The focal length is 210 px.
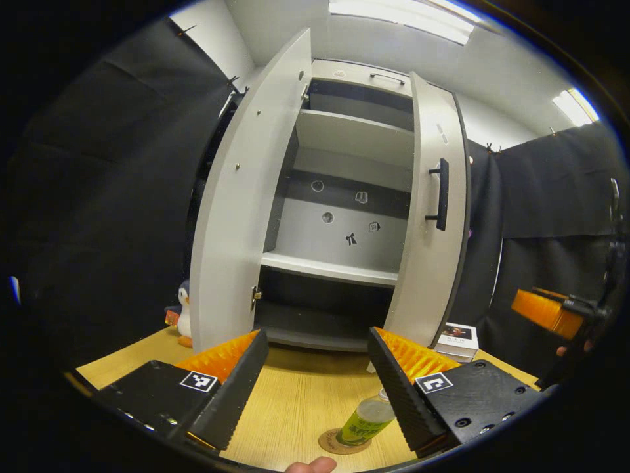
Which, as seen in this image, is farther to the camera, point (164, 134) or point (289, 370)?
point (164, 134)

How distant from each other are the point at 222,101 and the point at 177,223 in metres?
0.830

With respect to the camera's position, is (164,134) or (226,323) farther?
(164,134)

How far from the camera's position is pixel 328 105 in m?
0.590

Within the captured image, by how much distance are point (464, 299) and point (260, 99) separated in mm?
1316

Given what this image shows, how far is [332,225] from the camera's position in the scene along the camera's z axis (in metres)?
0.707

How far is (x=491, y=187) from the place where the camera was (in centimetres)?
87.0

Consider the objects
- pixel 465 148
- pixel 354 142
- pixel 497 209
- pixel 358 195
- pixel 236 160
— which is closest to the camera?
pixel 236 160

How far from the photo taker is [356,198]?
0.700 meters

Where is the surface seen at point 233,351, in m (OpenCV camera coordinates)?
(-0.051, 0.079, 0.103)

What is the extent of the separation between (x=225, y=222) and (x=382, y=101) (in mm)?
623

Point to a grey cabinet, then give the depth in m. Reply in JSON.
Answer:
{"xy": [347, 217], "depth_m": 0.704}

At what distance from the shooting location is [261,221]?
37.1 centimetres

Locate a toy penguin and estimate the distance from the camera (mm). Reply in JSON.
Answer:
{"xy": [184, 315], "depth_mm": 481}

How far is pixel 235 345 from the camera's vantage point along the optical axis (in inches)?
4.38

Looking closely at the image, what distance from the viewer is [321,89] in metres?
0.505

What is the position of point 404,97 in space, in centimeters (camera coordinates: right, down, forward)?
(26.0, -47.0, 44.9)

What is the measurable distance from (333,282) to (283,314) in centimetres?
19.9

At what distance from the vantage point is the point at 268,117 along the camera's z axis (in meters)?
0.268
